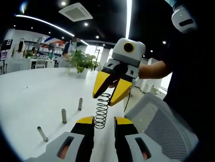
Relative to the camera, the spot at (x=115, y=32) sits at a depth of 3.088 m.
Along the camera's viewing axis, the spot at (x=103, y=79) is 0.105 m out.
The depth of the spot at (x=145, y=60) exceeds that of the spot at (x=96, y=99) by 4.474 m.
